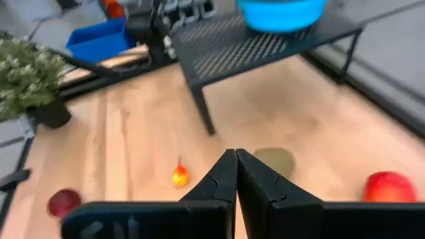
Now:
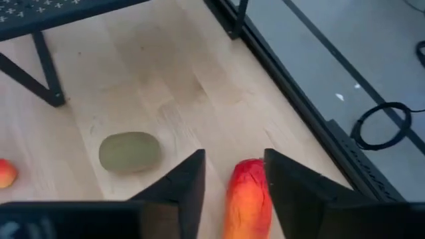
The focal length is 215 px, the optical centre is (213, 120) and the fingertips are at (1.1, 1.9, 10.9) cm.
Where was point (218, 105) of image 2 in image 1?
[336, 135]
